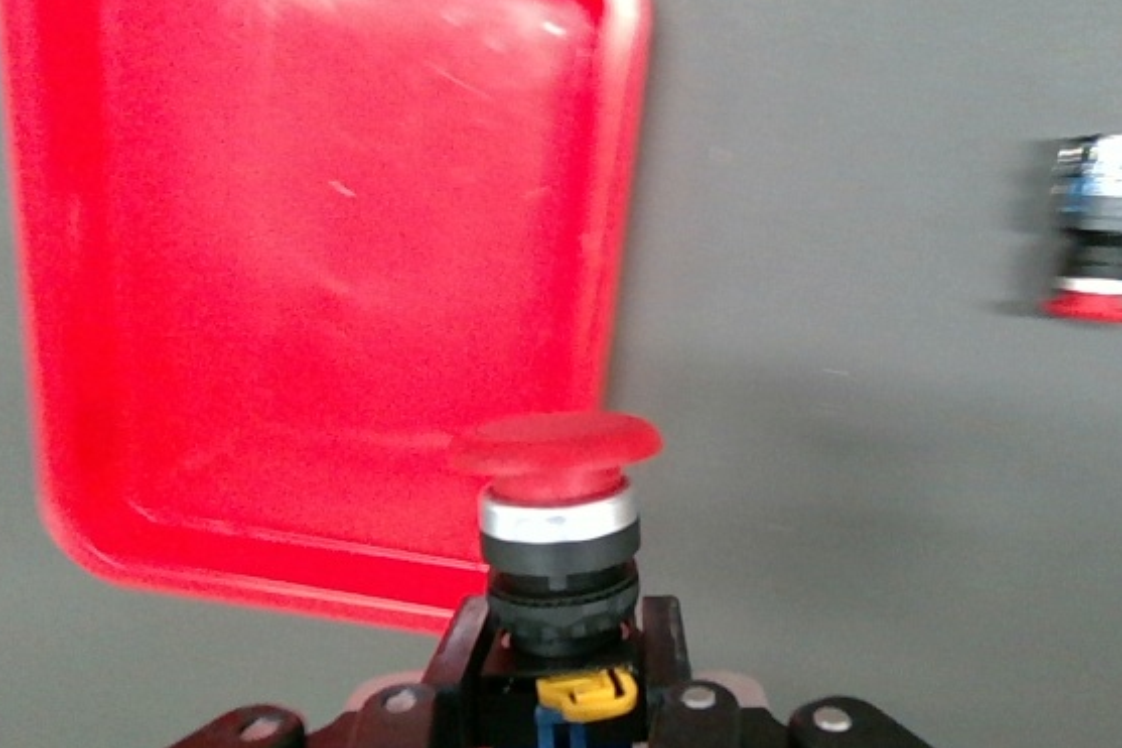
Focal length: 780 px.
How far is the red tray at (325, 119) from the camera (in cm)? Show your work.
True span ≈ 27.0 cm
Opposite edges: (23, 258), (617, 258)
Span in the image = 617 − 23 = 594 px
Distance from the camera = focal length × true span ÷ span in the image = 780 × 27.0 ÷ 594 = 35.5 cm
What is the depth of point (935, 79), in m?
0.34
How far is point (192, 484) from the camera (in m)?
0.41
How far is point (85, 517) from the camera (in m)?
0.40
